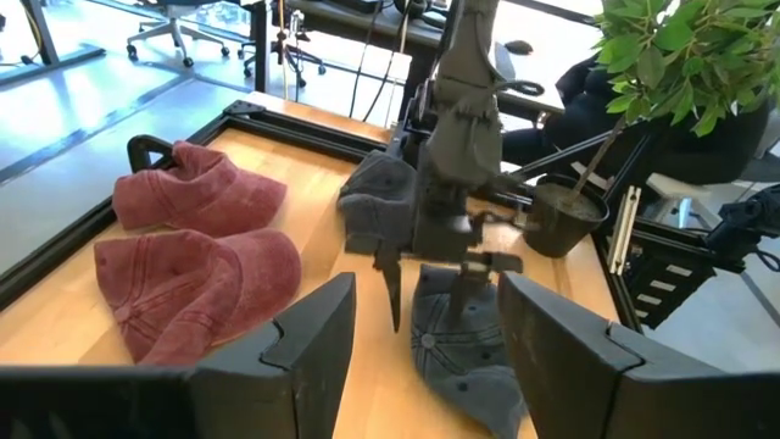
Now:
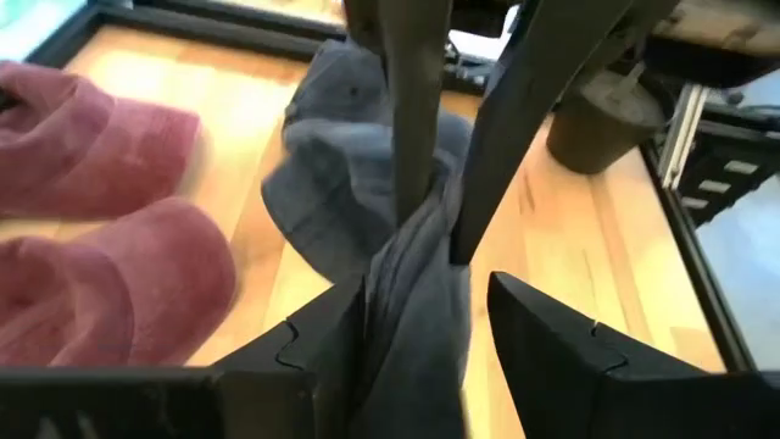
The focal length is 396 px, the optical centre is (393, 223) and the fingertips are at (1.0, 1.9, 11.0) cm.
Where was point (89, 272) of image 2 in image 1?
[224, 253]
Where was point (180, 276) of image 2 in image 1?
[271, 268]
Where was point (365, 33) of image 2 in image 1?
[399, 146]
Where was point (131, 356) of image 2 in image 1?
[236, 308]
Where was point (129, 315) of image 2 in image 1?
[241, 283]
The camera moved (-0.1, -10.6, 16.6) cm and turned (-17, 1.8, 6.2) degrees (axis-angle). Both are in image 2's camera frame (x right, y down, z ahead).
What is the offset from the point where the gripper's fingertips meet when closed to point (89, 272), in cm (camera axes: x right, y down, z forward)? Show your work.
In image 1: (224, 253)
Lens distortion: small
Without the rotation = (224, 253) rotated by (17, -1.8, -6.2) degrees = (204, 153)
Disparity in y = 153 - 272 = -119 px
Pixels from centre = 153 - 223 = -70 px
Depth = (focal length * move down - pixels from centre * move ahead) / disparity = (396 * (-10.6) - (-70) * 16.6) / (-119) = (-4197.6 - (-1162)) / (-119) = -3035.6 / (-119) = 25.5 cm
Right of the camera ~ -19.9 cm
Down from the camera ~ 3.2 cm
Offset = (right, down, depth) - fingertips = (-19.9, 3.2, 25.5) - (1.0, 1.9, 11.0) = (-20.9, 1.3, 14.5) cm
Between the fingers? no
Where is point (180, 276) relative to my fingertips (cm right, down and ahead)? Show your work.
In image 1: (271, 268)
Lens distortion: small
Without the rotation = (271, 268) rotated by (17, -1.8, -6.2) degrees = (256, 164)
Disparity in y = 164 - 276 = -112 px
Pixels from centre = 164 - 223 = -59 px
Depth = (focal length * move down - pixels from centre * move ahead) / disparity = (396 * (-10.6) - (-59) * 16.6) / (-112) = (-4197.6 - (-979.4)) / (-112) = -3218.2 / (-112) = 28.7 cm
Right of the camera = (x - centre x) * depth / focal length = (180 - 393) * 28.7 / 396 = -15.4 cm
Down from the camera = (y - centre y) * depth / focal length = (276 - 223) * 28.7 / 396 = 3.8 cm
Offset = (right, down, depth) - fingertips = (-15.4, 3.8, 28.7) - (1.0, 1.9, 11.0) = (-16.4, 1.9, 17.7) cm
Between the fingers? no
